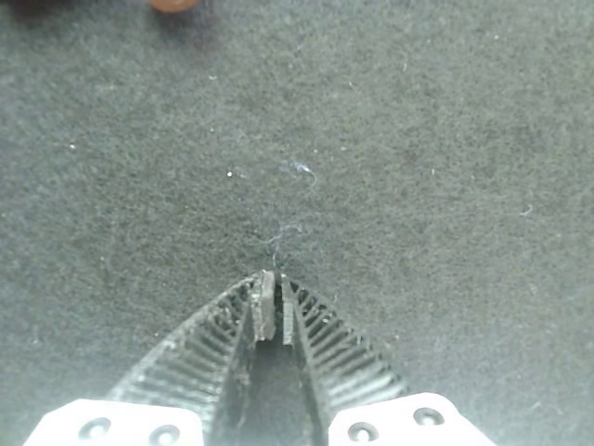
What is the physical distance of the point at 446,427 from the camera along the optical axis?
2.94 inches

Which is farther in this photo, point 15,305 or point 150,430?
point 15,305

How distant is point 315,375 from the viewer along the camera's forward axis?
0.293 feet

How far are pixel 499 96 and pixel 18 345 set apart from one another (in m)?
0.179

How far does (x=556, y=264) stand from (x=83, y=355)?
160mm

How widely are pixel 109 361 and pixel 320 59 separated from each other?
120 millimetres

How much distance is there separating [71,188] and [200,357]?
0.078 metres

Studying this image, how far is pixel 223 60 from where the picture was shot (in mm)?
137

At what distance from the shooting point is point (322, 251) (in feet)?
0.459

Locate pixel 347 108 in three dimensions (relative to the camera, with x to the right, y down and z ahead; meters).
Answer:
(0.013, -0.038, 0.140)

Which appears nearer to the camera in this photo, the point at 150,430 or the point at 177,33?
the point at 150,430

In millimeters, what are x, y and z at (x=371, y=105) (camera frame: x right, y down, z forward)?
(22, -39, 140)

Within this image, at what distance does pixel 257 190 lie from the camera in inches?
5.46

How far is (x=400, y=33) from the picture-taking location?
5.51 inches

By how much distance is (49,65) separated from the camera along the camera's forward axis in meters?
0.134

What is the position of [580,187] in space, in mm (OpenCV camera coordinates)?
(93, -12, 143)

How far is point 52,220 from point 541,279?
6.42 inches

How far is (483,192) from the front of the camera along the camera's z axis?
14.2 cm

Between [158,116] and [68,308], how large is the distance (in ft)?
0.225

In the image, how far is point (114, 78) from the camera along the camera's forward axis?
135 millimetres

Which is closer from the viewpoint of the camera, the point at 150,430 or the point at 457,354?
the point at 150,430
